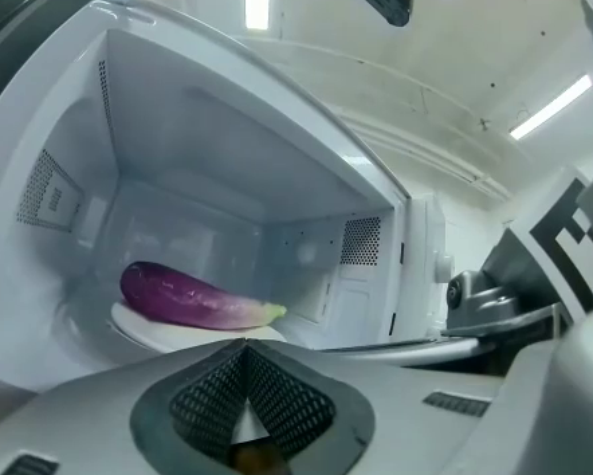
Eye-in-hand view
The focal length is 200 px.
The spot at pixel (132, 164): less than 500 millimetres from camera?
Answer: yes
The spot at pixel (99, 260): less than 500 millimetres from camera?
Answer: yes
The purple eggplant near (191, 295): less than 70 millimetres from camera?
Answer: no
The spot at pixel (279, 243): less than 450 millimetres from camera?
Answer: yes
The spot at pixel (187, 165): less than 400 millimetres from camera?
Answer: yes
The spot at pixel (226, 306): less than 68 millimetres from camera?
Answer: no
